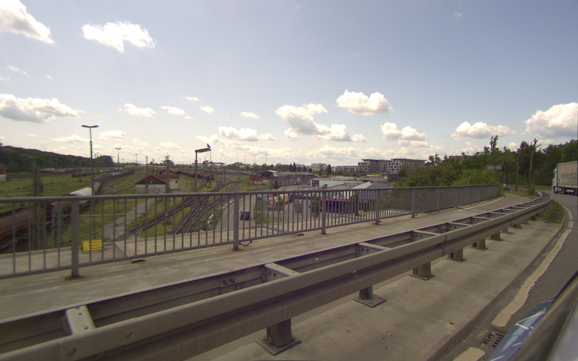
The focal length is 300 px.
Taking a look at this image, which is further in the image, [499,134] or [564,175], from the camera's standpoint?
[499,134]

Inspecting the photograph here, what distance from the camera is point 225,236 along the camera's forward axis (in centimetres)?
4193

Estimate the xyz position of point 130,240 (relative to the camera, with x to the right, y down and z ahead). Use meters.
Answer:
(-20.17, 7.99, 38.96)

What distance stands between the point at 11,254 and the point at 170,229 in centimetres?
1859

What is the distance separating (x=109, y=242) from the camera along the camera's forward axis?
37.9m

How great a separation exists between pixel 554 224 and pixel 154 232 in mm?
44315

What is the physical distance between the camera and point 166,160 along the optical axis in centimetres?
4935

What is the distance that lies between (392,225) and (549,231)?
4.47m

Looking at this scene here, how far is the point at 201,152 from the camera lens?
51.3ft

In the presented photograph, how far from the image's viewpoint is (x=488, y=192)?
18.2 meters

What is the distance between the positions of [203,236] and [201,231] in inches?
295

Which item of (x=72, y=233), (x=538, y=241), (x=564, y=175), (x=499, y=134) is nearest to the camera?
(x=538, y=241)

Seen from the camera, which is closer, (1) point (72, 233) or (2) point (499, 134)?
(1) point (72, 233)

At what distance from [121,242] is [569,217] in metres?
42.2

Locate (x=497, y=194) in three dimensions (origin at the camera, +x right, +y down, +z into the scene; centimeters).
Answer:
(1534, 120, 2158)

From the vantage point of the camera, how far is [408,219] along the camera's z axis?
370 inches

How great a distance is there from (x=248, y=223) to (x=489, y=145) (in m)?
48.5

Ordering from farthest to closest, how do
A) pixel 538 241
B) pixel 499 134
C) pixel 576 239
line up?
pixel 499 134
pixel 576 239
pixel 538 241

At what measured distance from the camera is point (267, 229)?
4327 centimetres

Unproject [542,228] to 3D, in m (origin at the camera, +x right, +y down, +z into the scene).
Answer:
(7.53, 1.45, 8.74)

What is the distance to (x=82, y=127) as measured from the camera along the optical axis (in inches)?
917

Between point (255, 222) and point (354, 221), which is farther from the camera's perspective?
point (255, 222)

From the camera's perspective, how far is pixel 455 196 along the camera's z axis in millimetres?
12916
